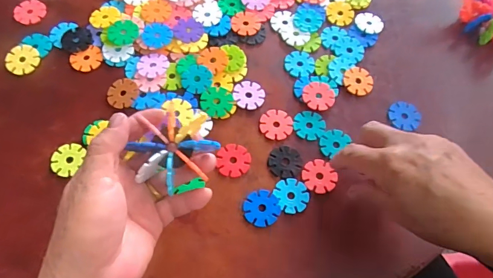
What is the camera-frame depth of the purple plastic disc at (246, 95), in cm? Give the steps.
Edge pixels: (232, 94), (265, 94)
Physical span across the view ≈ 3.3 cm
Apparent span = 265 − 232 = 33 px
Focal length ≈ 380 px
Depth = focal length × physical span ÷ apparent span = 380 × 3.3 ÷ 33 = 38.0 cm
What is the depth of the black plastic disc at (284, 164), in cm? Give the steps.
Edge pixels: (267, 162), (302, 162)
Physical span across the view ≈ 3.3 cm
Apparent span = 302 − 267 = 35 px
Depth = focal length × physical span ÷ apparent span = 380 × 3.3 ÷ 35 = 35.8 cm
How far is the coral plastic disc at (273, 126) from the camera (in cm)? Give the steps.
Edge pixels: (258, 124), (293, 124)
Physical span across the view ≈ 3.3 cm
Apparent span = 293 − 258 = 35 px
Depth = focal length × physical span ÷ apparent span = 380 × 3.3 ÷ 35 = 35.8 cm
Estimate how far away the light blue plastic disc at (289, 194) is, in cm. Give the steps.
Edge pixels: (272, 193), (309, 193)
Physical span across the view ≈ 3.3 cm
Apparent span = 309 − 272 = 37 px
Depth = focal length × physical span ÷ apparent span = 380 × 3.3 ÷ 37 = 33.9 cm
